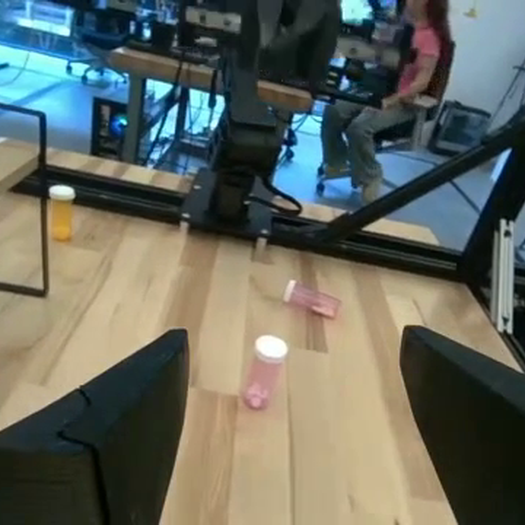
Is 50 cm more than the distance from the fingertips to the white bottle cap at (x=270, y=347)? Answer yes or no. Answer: yes
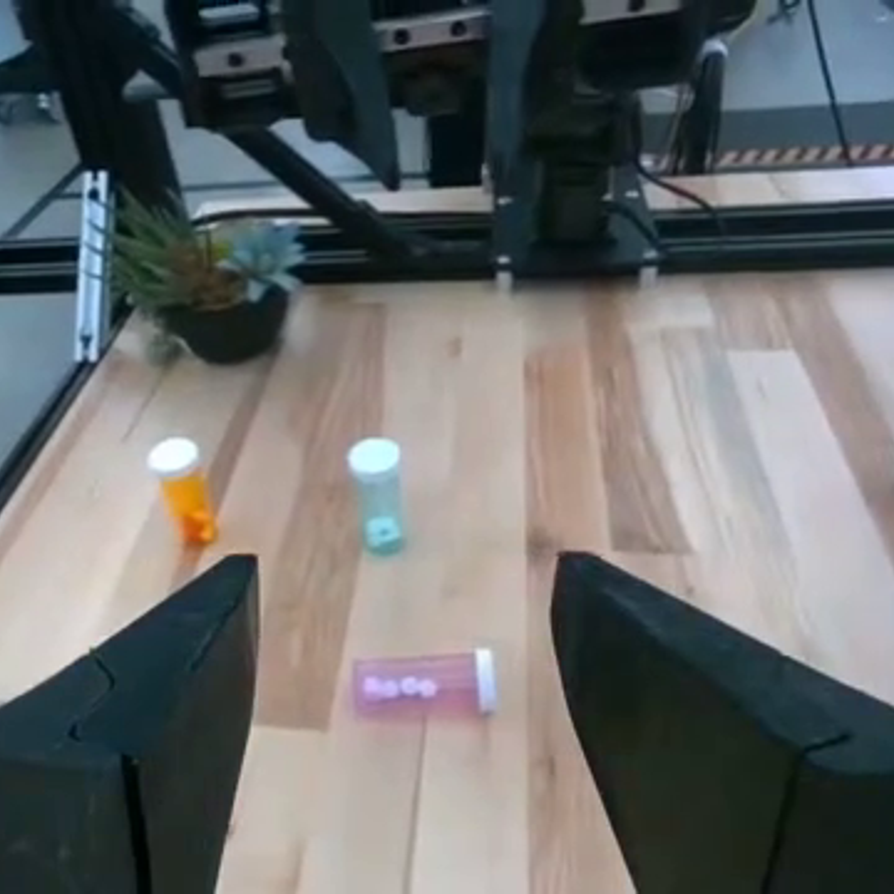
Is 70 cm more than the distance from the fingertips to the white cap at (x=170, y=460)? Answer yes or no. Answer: yes
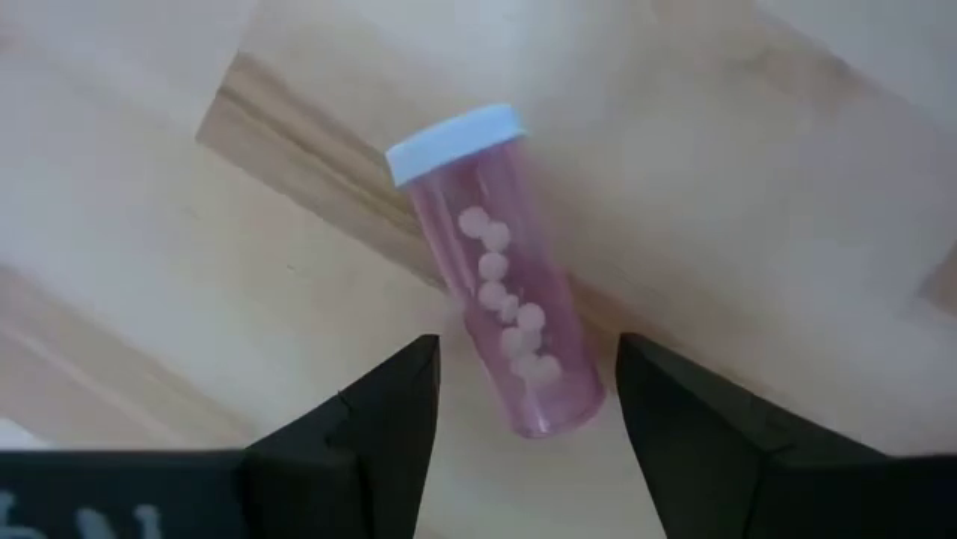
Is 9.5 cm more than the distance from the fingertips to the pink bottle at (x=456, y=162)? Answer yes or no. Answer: yes
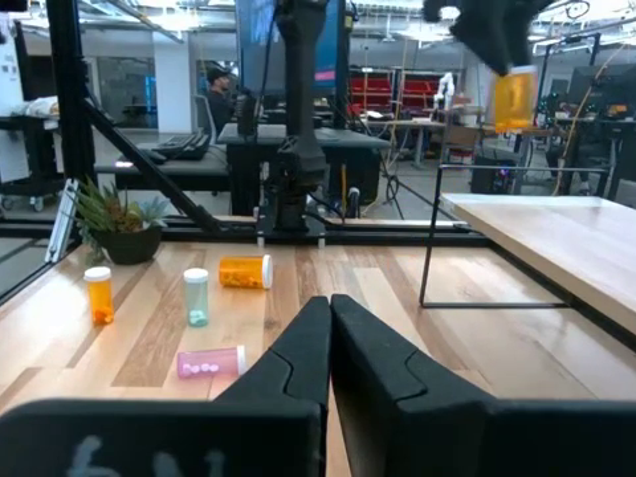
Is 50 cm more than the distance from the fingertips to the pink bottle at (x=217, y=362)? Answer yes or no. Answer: yes
